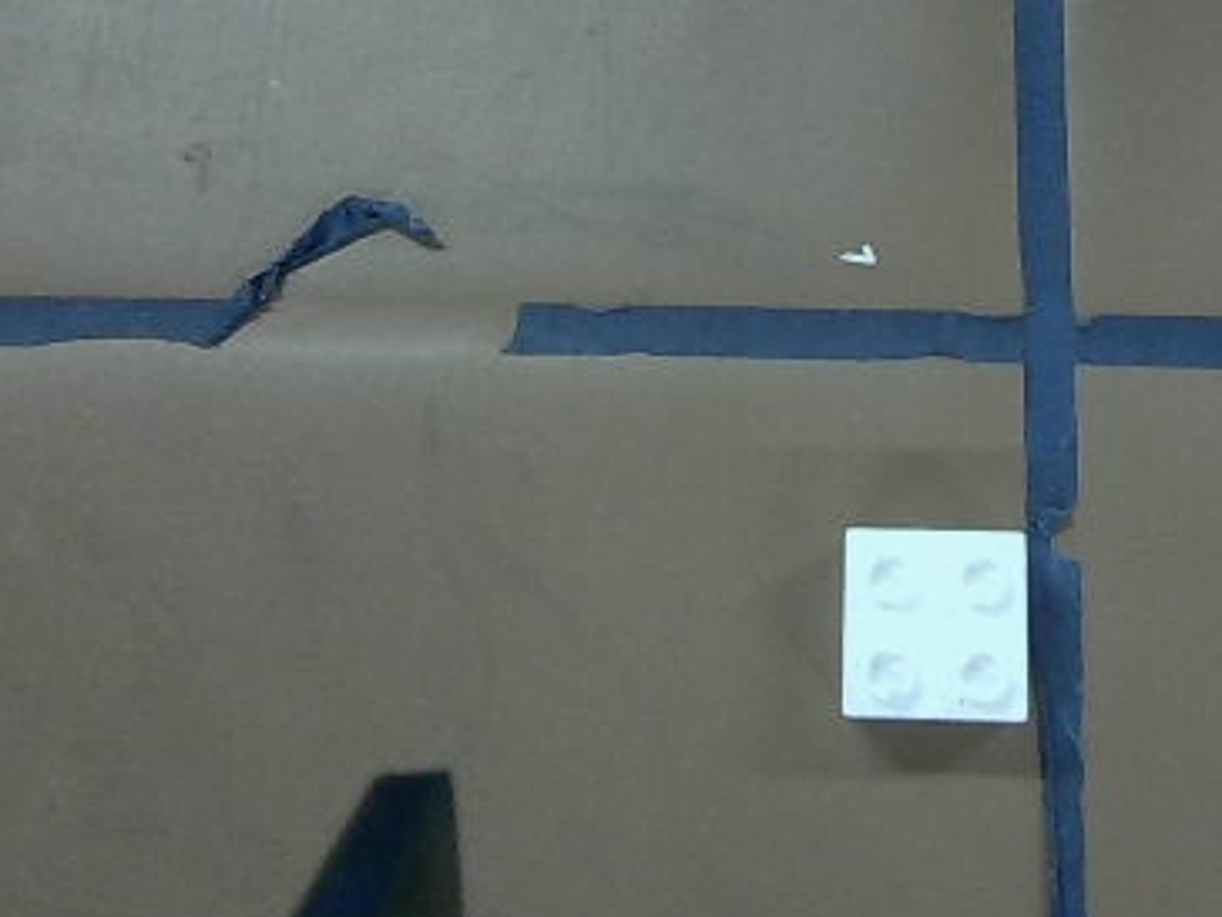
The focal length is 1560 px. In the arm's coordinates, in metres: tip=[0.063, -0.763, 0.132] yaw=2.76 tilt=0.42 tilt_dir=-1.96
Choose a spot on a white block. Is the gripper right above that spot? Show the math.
White block: at (931, 636)
Where the gripper would land: (882, 776)
Gap right in the image ≈ 0.009 m
Gap up in the image ≈ 0.023 m
Image right, in the arm's axes = (cos(yaw), sin(yaw)) = (cos(2.76), sin(2.76)) = (-0.928, 0.372)
Image up, in the arm's axes = (-sin(yaw), cos(yaw)) = (-0.372, -0.928)
Move = gap right × image right + gap up × image up = 0.009 × (-0.928, 0.372) + 0.023 × (-0.372, -0.928) = (-0.017, -0.018) m
Target = tip + move = (0.063, -0.763) + (-0.017, -0.018) = (0.046, -0.781) m
Length of the move = √((-0.017)² + (-0.018)²) = 0.025 m
Lined up (within 0.02 m)? 0.025 ≥ 0.02, so no
